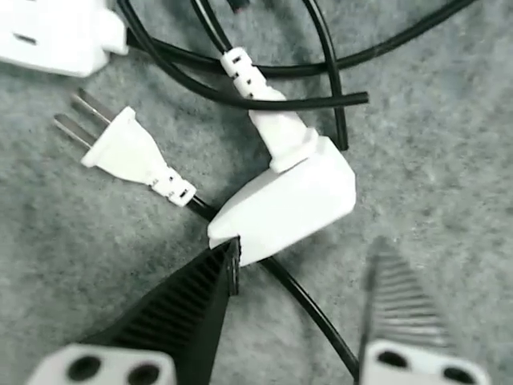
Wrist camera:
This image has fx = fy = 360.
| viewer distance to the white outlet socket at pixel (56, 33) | 10.4 cm. |
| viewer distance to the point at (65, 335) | 15.9 cm. |
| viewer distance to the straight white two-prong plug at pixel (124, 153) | 12.2 cm. |
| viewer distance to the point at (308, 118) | 11.7 cm. |
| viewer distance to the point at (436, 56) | 10.5 cm. |
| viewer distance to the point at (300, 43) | 10.6 cm. |
